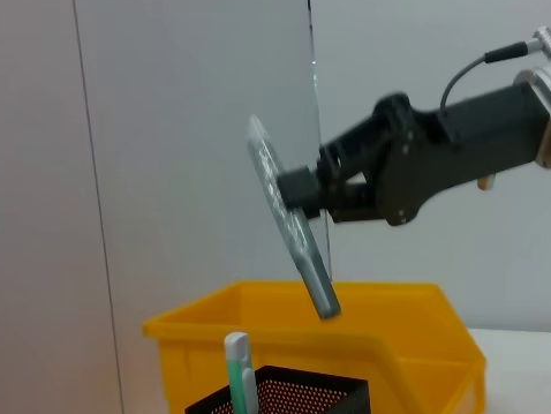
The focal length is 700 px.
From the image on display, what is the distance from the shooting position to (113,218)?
57.5 cm

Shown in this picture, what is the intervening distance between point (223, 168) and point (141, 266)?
15.5 centimetres

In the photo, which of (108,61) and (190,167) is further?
(190,167)

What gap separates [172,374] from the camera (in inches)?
19.97

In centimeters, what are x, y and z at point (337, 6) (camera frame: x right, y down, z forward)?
(7.6, -24.6, 86.5)

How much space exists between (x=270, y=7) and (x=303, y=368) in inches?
18.84

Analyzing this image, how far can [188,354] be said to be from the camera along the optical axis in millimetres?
497

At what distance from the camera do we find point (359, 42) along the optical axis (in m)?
0.859

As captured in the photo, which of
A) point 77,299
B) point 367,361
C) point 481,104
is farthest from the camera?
point 77,299

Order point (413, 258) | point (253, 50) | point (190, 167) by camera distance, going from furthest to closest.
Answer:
point (413, 258), point (253, 50), point (190, 167)

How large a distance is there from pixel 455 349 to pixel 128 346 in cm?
26.4

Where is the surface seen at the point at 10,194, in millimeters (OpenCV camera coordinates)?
(-182, -9, 490)

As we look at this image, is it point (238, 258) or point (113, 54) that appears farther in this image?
point (238, 258)

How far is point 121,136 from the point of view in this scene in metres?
0.587

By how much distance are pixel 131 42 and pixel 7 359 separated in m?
0.278

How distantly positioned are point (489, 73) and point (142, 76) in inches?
15.93

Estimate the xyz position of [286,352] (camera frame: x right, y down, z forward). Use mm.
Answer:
(7, 96, 460)

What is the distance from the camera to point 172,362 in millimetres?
505

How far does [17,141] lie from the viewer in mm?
497

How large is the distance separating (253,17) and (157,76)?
0.185m

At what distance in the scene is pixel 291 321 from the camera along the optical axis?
595mm

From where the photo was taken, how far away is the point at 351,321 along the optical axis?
571mm

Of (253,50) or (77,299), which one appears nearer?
(77,299)
